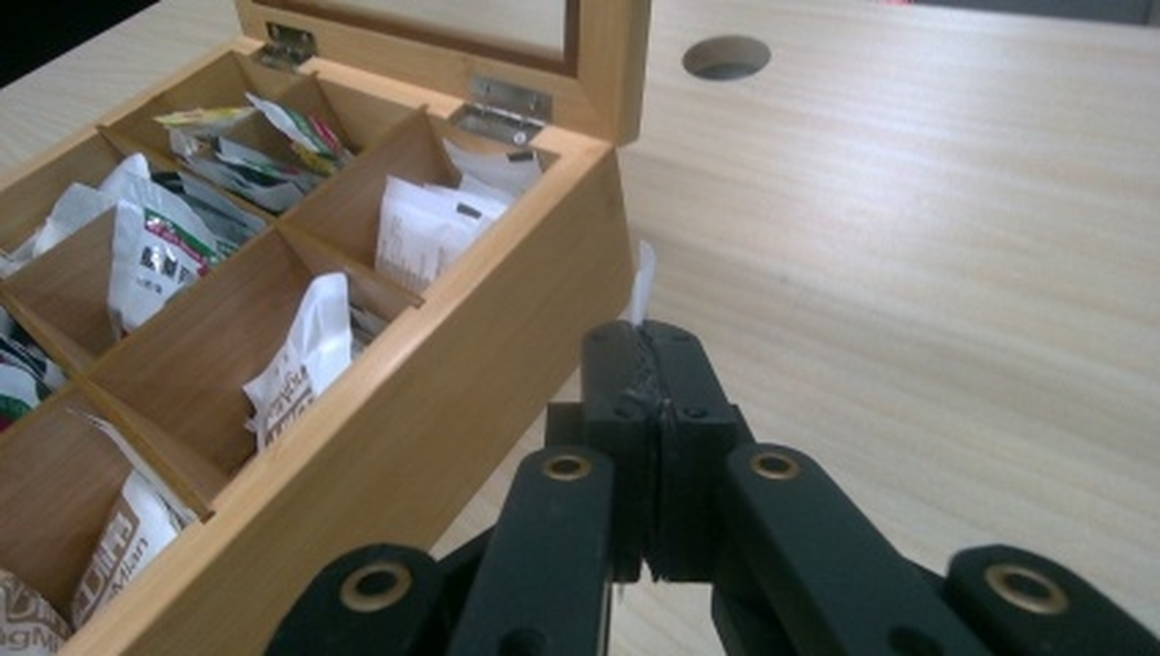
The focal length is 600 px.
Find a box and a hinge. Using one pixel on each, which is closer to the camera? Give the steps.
Box: at (367, 476), depth: about 15.7 cm
Hinge: at (504, 116), depth: about 21.0 cm
Depths: 15.7 < 21.0
Closer to the camera: box
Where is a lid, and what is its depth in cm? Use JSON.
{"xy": [562, 47], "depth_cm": 18.9}
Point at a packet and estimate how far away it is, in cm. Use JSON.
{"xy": [313, 359], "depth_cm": 16.6}
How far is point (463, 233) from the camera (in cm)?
19.8
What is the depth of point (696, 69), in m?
0.355
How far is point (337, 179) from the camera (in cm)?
20.2
